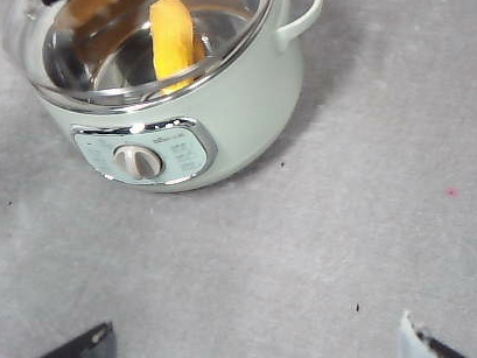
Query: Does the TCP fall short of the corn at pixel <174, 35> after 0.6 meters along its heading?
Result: Nope
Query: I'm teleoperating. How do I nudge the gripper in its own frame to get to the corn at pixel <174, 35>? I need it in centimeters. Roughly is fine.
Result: Left by 9 centimeters, up by 7 centimeters, forward by 43 centimeters
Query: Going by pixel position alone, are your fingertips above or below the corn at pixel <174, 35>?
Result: Below
